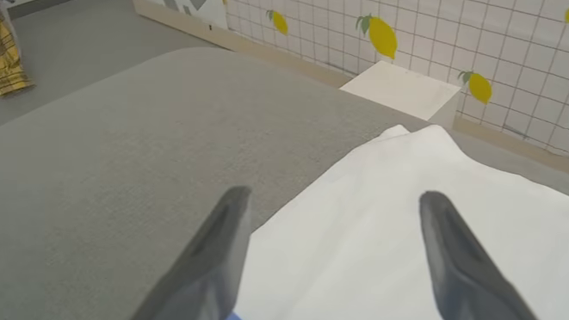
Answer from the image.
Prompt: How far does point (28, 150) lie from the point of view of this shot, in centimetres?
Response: 48

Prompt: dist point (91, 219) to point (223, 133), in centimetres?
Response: 15

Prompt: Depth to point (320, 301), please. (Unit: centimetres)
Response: 29

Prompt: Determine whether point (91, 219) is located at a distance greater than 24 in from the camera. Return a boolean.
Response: False

